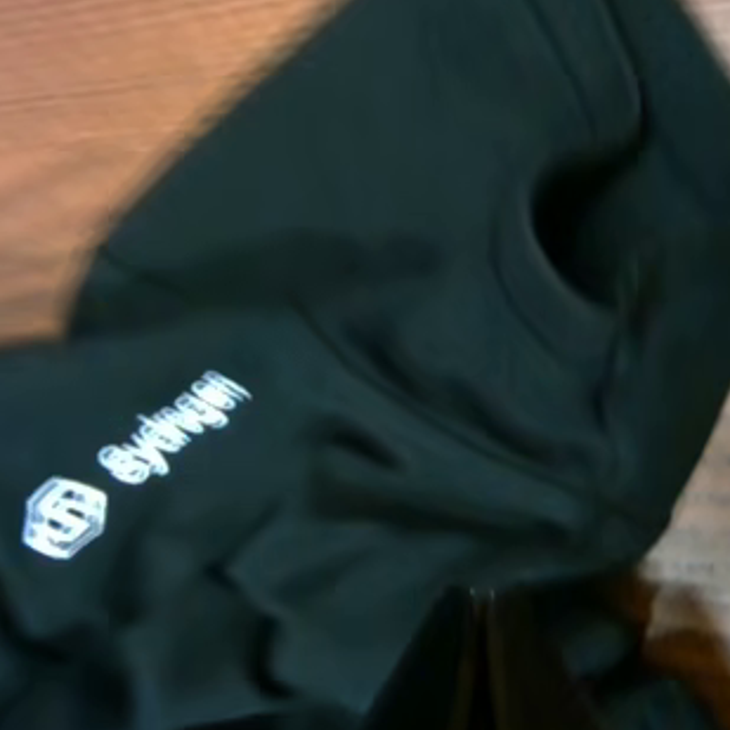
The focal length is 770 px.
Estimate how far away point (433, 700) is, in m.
0.06
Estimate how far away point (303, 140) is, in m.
0.21
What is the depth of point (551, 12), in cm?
17.9
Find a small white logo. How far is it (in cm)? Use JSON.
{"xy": [69, 504], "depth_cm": 23.9}
